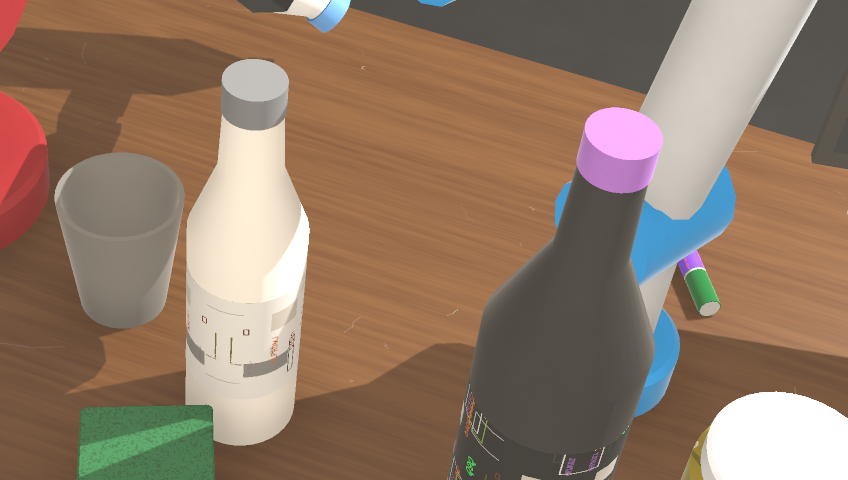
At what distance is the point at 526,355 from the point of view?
0.624 m

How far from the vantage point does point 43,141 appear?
92.1 centimetres

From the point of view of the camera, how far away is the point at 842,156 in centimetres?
85.2

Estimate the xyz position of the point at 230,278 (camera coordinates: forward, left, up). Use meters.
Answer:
(0.725, 0.093, -0.019)

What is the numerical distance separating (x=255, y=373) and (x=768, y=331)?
0.333 m

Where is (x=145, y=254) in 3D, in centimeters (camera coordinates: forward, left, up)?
(81.8, 15.1, -0.8)

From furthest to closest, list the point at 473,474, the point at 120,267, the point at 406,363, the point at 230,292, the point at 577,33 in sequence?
the point at 577,33, the point at 406,363, the point at 120,267, the point at 230,292, the point at 473,474

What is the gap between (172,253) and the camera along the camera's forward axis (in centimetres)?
84.5

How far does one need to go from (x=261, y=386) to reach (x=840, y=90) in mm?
351

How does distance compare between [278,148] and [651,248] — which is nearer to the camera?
[278,148]

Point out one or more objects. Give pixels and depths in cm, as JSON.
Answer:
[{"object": "bottle", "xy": [568, 328], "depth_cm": 61.3}, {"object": "battery", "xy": [699, 284], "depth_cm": 92.7}]

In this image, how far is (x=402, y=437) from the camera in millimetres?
835

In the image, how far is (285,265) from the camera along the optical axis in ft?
2.391

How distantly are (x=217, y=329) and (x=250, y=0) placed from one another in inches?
9.74

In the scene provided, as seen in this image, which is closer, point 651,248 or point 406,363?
point 651,248

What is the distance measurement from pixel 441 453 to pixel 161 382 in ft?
0.529

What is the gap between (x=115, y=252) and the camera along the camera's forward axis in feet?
2.654

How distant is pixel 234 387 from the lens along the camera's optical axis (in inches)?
30.82
